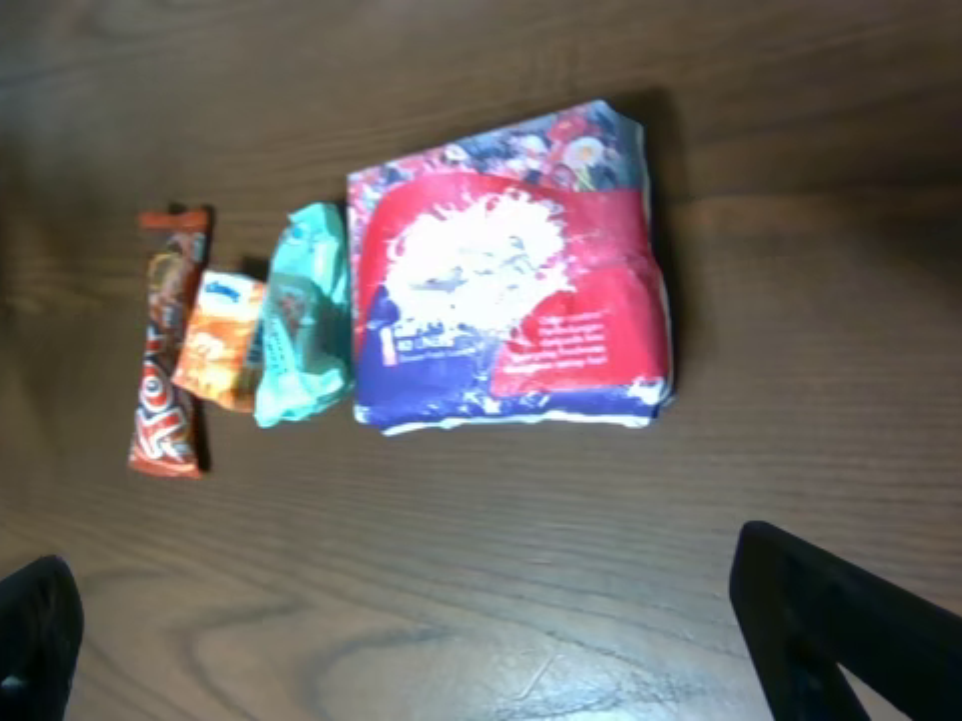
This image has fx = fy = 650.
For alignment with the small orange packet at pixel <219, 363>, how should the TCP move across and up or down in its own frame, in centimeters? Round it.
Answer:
left 9 cm; down 8 cm
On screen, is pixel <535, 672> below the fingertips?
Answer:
yes
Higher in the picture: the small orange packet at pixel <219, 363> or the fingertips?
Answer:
the small orange packet at pixel <219, 363>
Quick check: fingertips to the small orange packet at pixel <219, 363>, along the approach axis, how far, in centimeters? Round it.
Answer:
26 cm
